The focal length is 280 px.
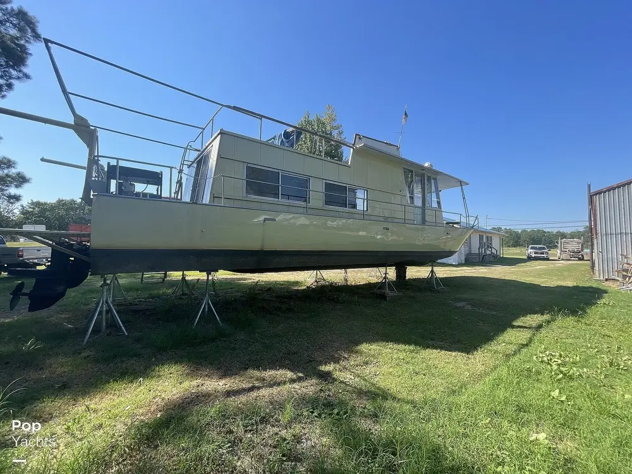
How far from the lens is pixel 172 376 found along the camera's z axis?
10.7 feet

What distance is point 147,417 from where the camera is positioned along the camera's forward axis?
2.48 metres

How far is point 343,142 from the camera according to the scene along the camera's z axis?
684cm

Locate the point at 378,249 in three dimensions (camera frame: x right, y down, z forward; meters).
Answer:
(1.50, 0.31, 6.68)

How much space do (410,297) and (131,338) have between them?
22.1 feet

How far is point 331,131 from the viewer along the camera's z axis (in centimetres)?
2039

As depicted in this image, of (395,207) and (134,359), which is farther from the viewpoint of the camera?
(395,207)

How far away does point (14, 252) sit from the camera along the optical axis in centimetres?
1012

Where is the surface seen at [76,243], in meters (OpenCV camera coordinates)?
(-4.42, 0.11, 5.16)

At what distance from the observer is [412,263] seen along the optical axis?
28.5ft

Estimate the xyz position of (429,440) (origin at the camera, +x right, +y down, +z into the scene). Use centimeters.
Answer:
(87, 157, 216)

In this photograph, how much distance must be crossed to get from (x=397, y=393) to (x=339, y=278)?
8866 mm

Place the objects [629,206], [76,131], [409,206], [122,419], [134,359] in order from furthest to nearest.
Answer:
[629,206]
[409,206]
[76,131]
[134,359]
[122,419]

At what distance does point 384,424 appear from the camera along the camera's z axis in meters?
2.41

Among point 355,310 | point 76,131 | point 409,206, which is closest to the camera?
point 76,131

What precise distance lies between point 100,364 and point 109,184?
2640 mm

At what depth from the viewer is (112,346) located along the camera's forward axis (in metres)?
3.98

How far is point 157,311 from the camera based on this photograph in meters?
5.92

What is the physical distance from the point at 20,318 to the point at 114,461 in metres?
5.22

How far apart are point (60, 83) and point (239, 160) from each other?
2.85m

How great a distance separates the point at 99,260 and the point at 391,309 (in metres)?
5.75

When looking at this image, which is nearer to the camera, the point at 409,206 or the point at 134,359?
the point at 134,359

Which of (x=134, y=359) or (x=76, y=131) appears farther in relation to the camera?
(x=76, y=131)
